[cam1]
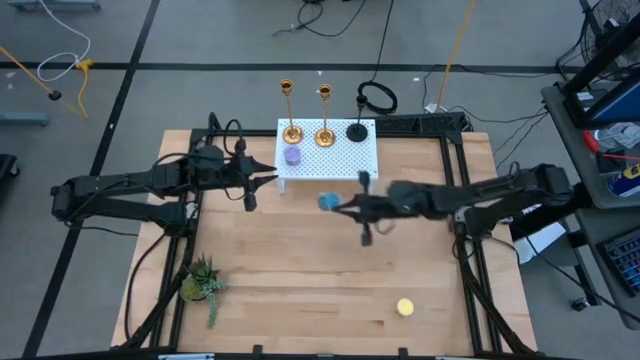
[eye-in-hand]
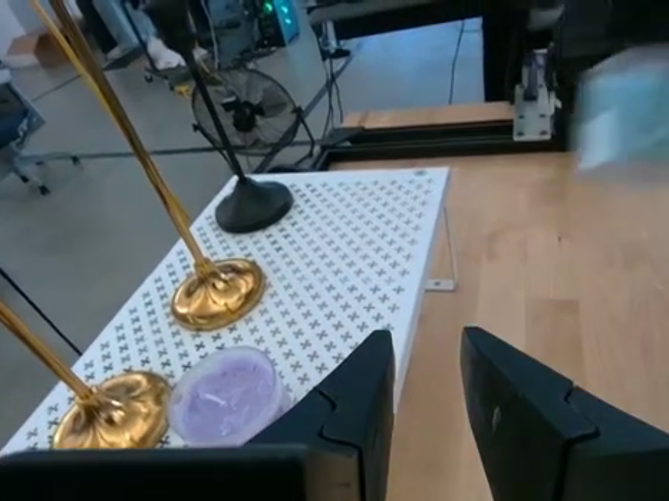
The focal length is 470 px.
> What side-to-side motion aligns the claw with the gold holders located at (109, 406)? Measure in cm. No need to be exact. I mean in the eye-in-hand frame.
Looks like 15 centimetres to the left.
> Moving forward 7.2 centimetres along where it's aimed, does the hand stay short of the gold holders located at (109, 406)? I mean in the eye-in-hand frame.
yes
